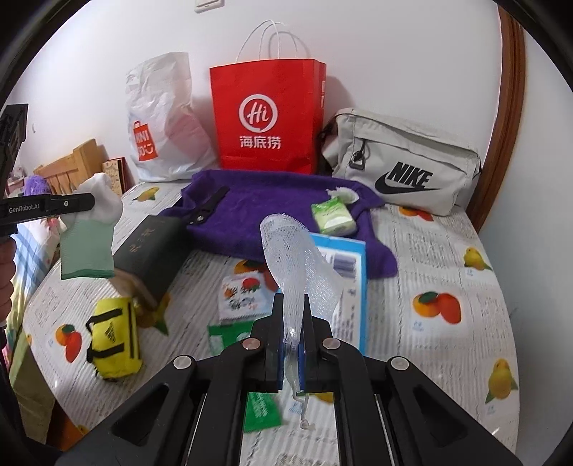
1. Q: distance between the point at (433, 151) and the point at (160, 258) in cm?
About 50.8 cm, straight-line.
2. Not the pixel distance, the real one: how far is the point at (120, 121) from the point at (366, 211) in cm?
Roughly 90.7 cm in a straight line.
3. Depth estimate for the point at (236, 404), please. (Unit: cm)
Its depth is about 4.6 cm.
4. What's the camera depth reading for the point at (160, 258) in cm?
Depth: 24.4 cm.
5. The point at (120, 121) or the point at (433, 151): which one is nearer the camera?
The point at (433, 151) is closer.
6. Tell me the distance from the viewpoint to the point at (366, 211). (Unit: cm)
Around 34.6 cm.
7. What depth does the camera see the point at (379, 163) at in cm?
38.4 cm, roughly.
